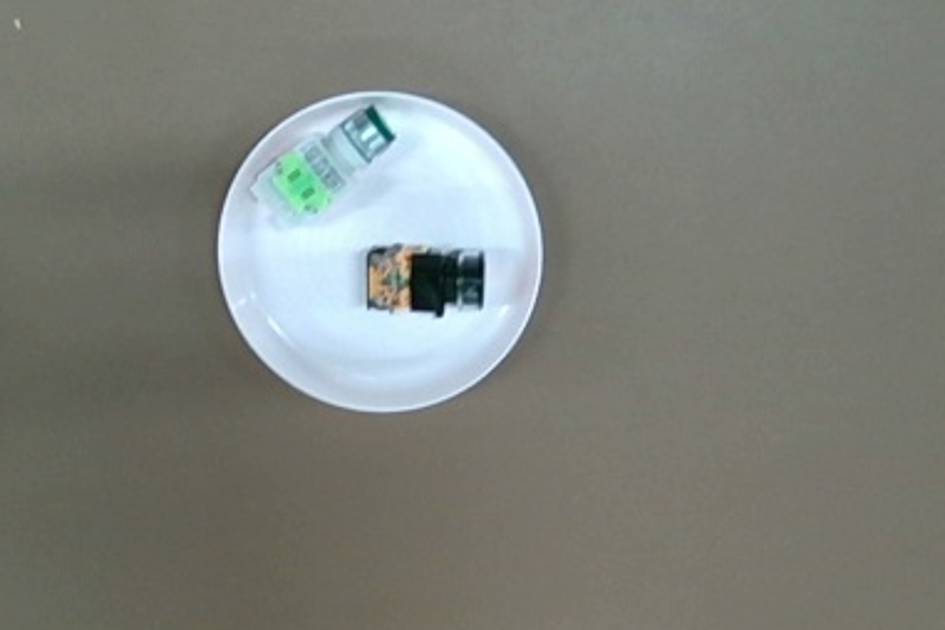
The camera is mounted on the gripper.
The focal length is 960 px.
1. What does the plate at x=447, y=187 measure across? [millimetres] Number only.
185
